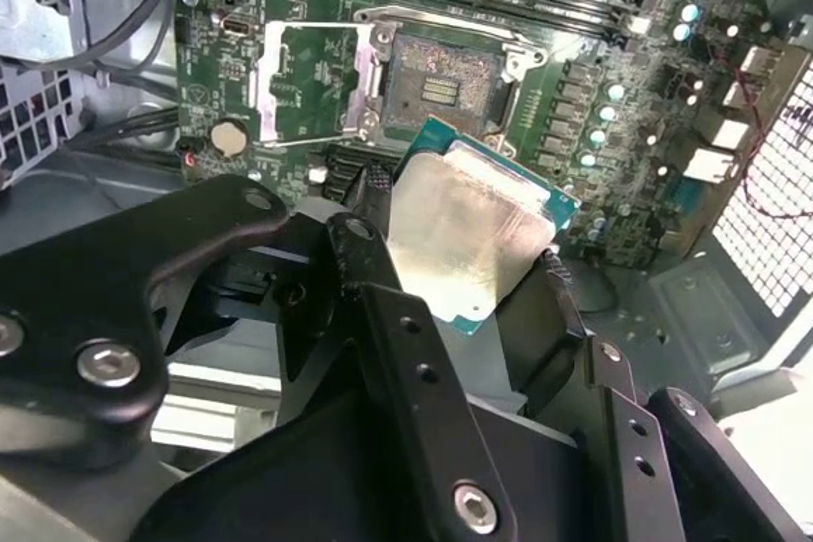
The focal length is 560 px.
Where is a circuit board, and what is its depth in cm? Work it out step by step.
Position in the image: (569, 51)
Edges: (180, 100), (729, 100)
Span in the image = 729 − 180 = 549 px
Physical span ≈ 29.7 cm
Distance = focal length × physical span ÷ span in the image = 560 × 29.7 ÷ 549 = 30.3 cm
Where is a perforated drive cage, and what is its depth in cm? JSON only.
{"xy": [812, 160], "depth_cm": 24.5}
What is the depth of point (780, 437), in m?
0.24
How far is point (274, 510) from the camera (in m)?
0.06
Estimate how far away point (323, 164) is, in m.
0.32
